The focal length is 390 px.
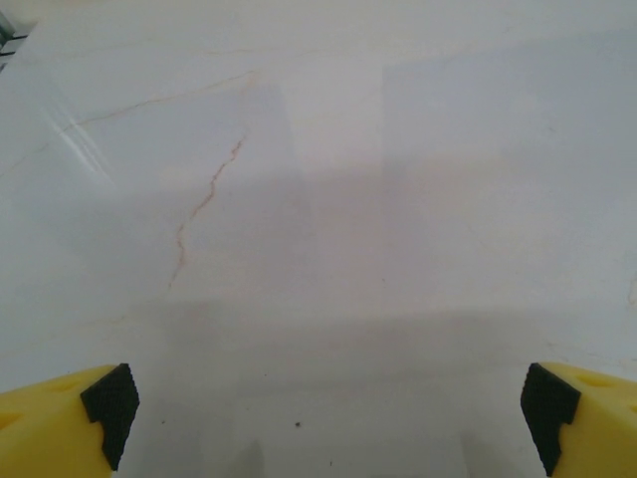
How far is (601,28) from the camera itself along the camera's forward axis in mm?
236

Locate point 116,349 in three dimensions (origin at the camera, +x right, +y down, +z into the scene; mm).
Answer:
(-82, 45, 158)

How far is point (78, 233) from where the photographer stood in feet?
0.648

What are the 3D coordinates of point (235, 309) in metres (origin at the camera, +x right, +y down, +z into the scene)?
(-0.034, 0.029, 0.161)

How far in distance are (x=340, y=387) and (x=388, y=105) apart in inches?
6.18

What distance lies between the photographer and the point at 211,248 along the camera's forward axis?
7.10 inches

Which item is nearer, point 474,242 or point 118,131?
point 474,242

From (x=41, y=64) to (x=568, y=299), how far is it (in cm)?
39.1

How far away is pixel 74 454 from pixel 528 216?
173 millimetres

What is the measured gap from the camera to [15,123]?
0.867 feet

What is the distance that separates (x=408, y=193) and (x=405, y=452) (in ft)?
0.355

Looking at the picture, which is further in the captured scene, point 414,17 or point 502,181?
point 414,17

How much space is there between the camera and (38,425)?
66mm

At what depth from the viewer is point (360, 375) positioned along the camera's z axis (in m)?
0.139

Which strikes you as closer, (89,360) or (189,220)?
(89,360)

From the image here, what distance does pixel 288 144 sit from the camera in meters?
0.214

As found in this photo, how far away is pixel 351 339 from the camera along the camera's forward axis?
147 mm
